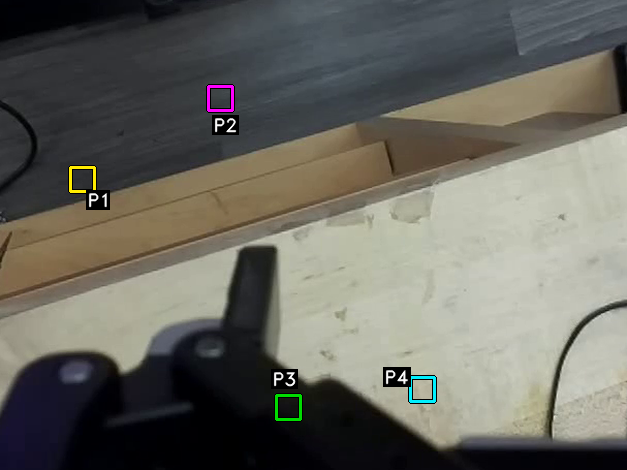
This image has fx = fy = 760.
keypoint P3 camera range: 95 mm
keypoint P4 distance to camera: 396 mm
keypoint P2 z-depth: 1256 mm
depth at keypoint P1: 1241 mm
